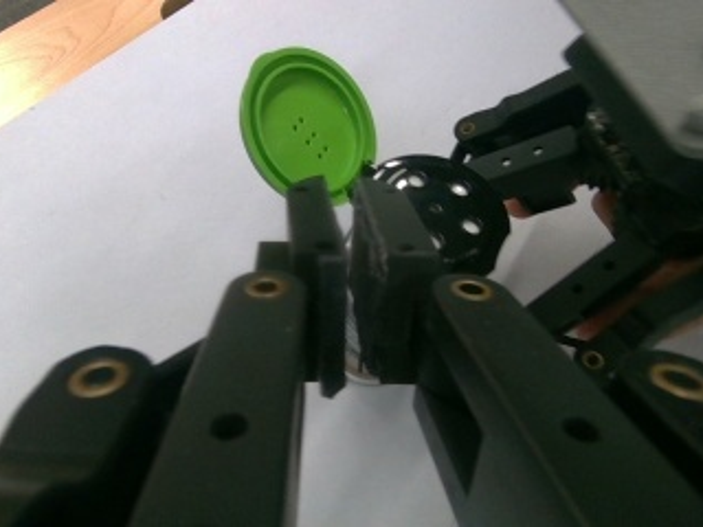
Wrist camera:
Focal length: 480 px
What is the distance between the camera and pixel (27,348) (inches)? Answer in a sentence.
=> The distance between the lens and pixel (27,348) is 7.6 inches.
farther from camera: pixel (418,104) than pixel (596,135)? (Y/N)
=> Y
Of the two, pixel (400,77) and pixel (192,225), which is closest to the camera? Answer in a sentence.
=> In the comparison between pixel (400,77) and pixel (192,225), the closer to the camera is pixel (192,225).
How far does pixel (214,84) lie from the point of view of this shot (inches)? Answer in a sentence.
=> Measured from the camera, pixel (214,84) is 11.0 inches away.
